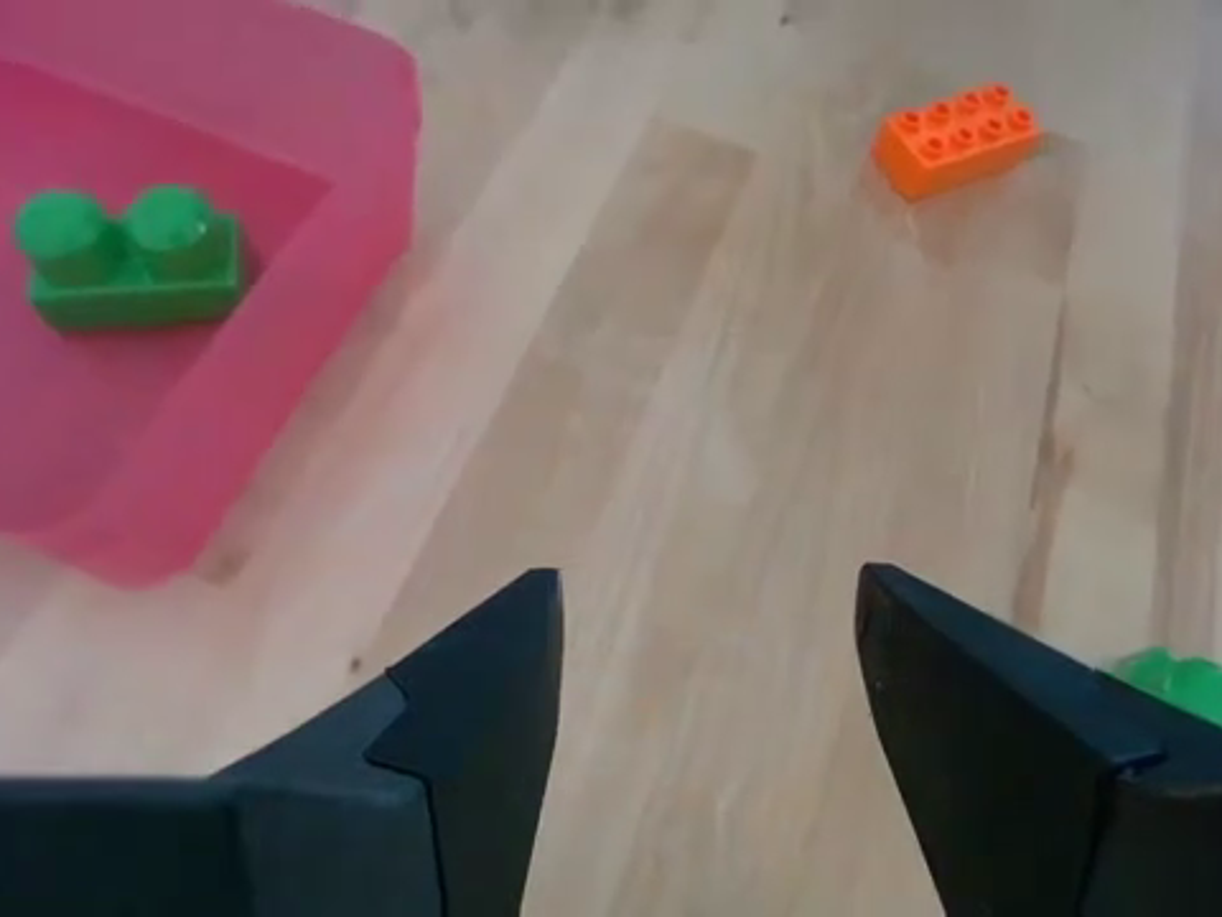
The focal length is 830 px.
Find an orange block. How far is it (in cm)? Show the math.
Location: (950, 141)
Edges: (879, 164), (1032, 117)
Size in the image = sqrt((1032 - 879)^2 + (164 - 117)^2) = 160 px
Physical size ≈ 6.9 cm
Distance from the camera = focal length * physical size / size in the image = 830 * 6.9 / 160 = 35.8 cm
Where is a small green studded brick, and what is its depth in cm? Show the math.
Location: (136, 271)
Edges: (128, 211), (134, 328)
Size in the image = sqrt((134 - 128)^2 + (328 - 211)^2) = 117 px
Physical size ≈ 4.0 cm
Distance from the camera = focal length * physical size / size in the image = 830 * 4.0 / 117 = 28.4 cm
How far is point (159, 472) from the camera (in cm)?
21.1
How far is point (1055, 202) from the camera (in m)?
0.363
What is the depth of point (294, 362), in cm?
26.1
